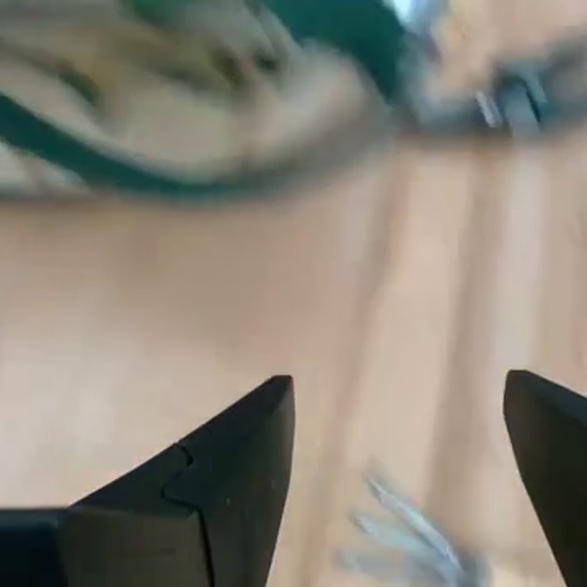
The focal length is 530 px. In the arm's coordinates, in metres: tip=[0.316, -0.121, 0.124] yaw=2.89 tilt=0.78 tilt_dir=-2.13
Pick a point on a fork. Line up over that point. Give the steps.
Fork: pixel (401, 530)
Where the gripper would land: (282, 453)
Gap right in the image ≈ 0.054 m
Gap up in the image ≈ -0.032 m
Image right, in the arm's axes = (cos(yaw), sin(yaw)) = (cos(2.89), sin(2.89)) = (-0.969, 0.249)
Image up, in the arm's axes = (-sin(yaw), cos(yaw)) = (-0.249, -0.969)
Move = gap right * image right + gap up * image up = 0.054 * (-0.969, 0.249) + (-0.032) * (-0.249, -0.969) = (-0.044, 0.044) m
Goal = tip + move = (0.316, -0.121) + (-0.044, 0.044) = (0.272, -0.077) m
Distance to move = sqrt((-0.044)^2 + 0.044^2) = 0.062 m
Lined up before moving (within 0.02 m)? 0.062 >= 0.02, so no
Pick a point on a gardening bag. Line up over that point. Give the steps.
Gardening bag: pixel (147, 98)
Where the gripper would land: (282, 453)
Gap right in the image ≈ -0.079 m
Gap up in the image ≈ 0.175 m
Image right, in the arm's axes = (cos(yaw), sin(yaw)) = (cos(2.89), sin(2.89)) = (-0.969, 0.249)
Image up, in the arm's axes = (-sin(yaw), cos(yaw)) = (-0.249, -0.969)
Move = gap right * image right + gap up * image up = -0.079 * (-0.969, 0.249) + 0.175 * (-0.249, -0.969) = (0.033, -0.189) m
Goal = tip + move = (0.316, -0.121) + (0.033, -0.189) = (0.349, -0.310) m
Distance to move = sqrt(0.033^2 + (-0.189)^2) = 0.192 m
Lined up before moving (within 0.02 m)? 0.192 >= 0.02, so no
